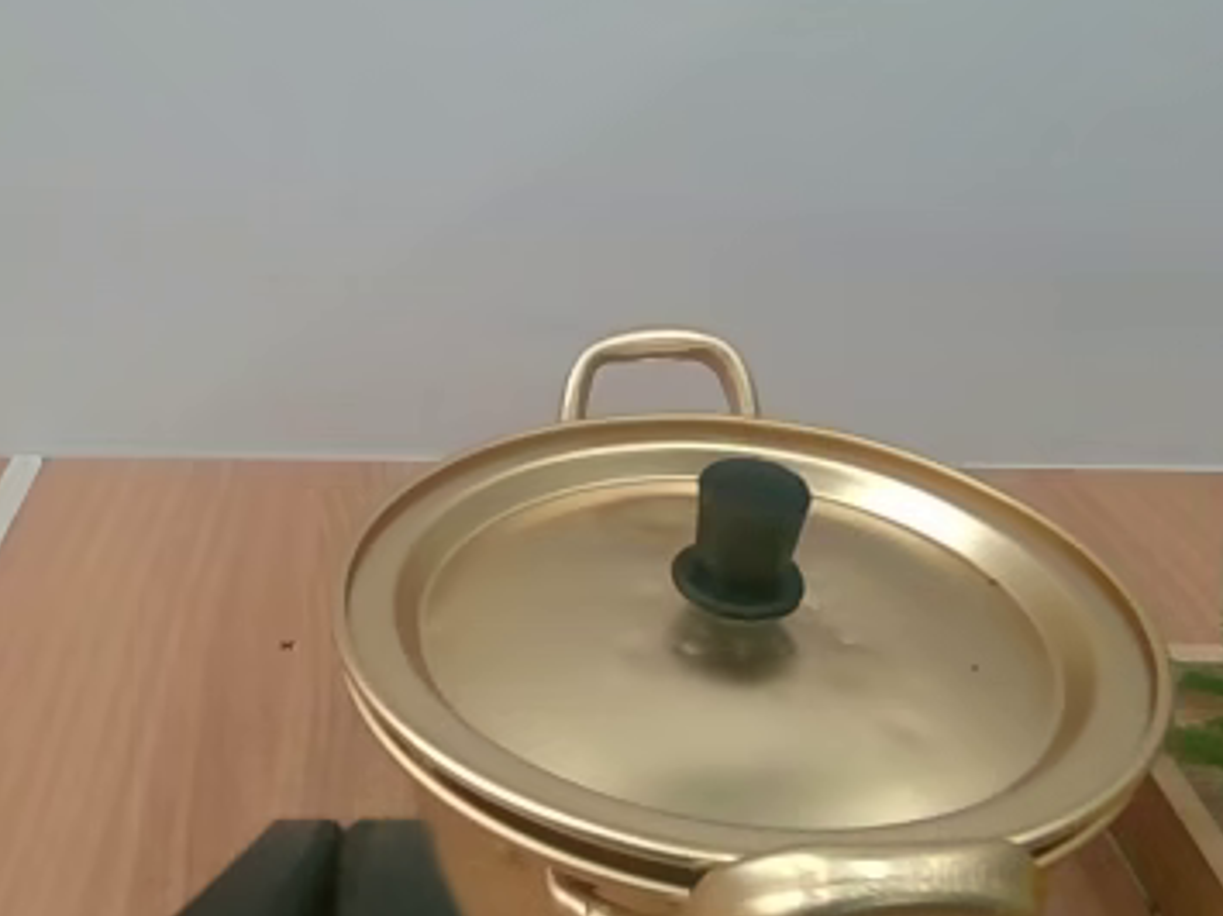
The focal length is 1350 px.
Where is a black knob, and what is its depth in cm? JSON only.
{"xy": [738, 569], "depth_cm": 27.2}
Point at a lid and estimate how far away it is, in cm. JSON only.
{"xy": [694, 638], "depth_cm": 26.7}
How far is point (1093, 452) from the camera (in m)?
0.498
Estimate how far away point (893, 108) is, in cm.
42.6
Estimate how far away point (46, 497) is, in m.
0.460
